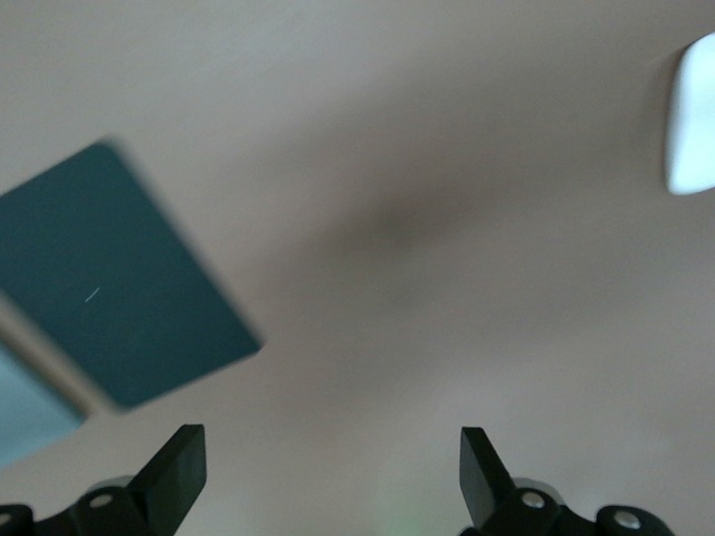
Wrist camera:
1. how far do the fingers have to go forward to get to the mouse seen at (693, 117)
16 cm along the approach axis.
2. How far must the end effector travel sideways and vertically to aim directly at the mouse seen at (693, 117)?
Slide 25 cm right and 16 cm up.
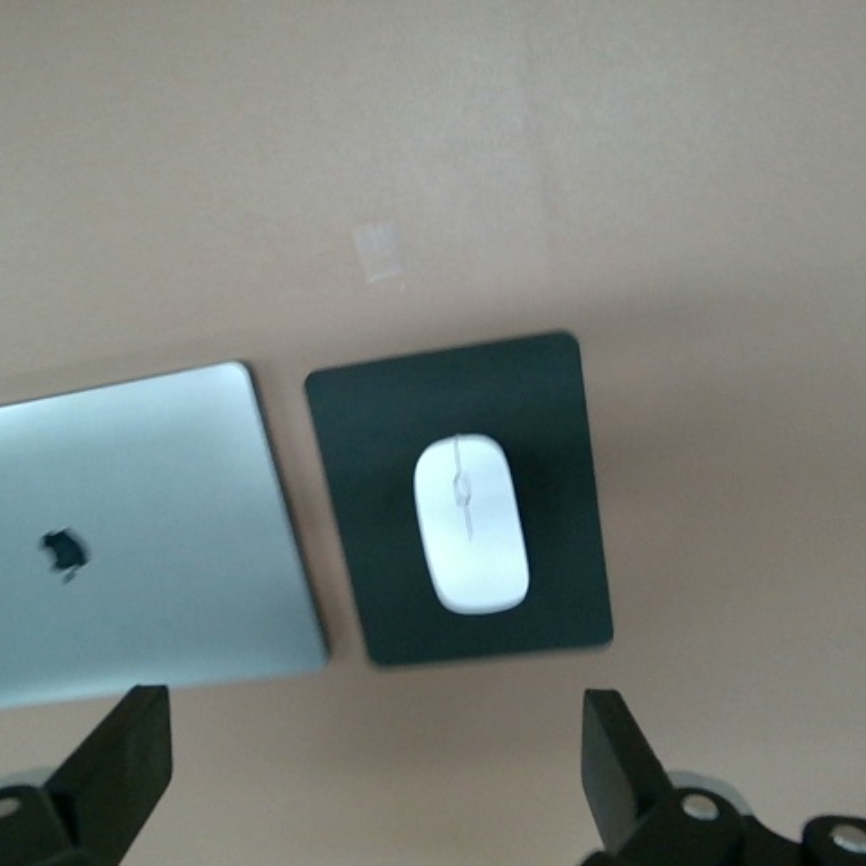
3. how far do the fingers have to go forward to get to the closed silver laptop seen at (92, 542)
29 cm along the approach axis.
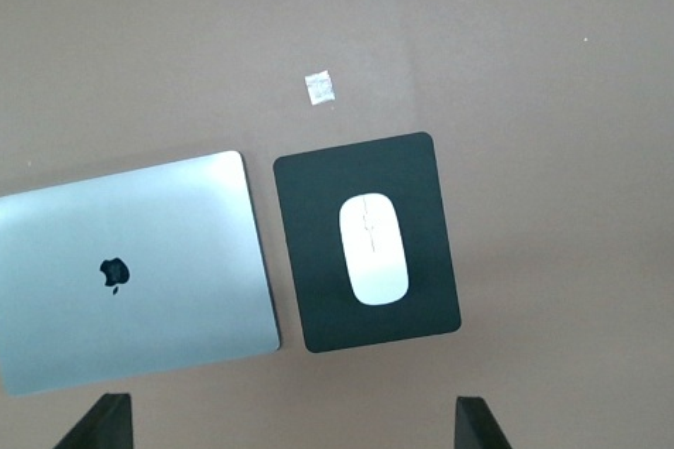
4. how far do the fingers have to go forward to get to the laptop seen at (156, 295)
39 cm along the approach axis.
